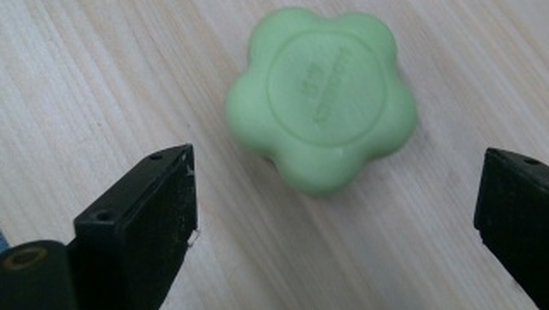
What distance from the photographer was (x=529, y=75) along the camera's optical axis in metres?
0.157

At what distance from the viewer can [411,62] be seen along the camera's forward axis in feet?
0.510

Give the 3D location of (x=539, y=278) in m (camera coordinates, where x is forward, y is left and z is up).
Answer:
(0.072, -0.054, -0.025)

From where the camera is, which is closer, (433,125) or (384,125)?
(384,125)

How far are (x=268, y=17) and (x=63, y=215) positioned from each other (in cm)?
10.8

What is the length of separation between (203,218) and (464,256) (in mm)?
108

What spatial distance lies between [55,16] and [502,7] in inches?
7.57

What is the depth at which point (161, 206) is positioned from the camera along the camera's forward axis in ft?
0.253

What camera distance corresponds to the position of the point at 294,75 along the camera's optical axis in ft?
0.385

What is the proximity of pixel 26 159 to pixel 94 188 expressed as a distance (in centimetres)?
2.8

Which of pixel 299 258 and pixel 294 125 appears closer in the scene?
pixel 294 125

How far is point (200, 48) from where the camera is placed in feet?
0.503

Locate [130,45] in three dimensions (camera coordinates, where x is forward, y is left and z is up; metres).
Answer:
(0.153, 0.058, 0.045)

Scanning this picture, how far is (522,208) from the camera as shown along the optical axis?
0.249 ft

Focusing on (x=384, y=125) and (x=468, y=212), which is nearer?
(x=384, y=125)

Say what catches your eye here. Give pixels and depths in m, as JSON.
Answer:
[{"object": "green flower-shaped soap", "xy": [323, 97], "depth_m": 0.116}]

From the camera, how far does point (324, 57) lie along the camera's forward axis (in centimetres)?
11.7

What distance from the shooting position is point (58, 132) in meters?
0.150
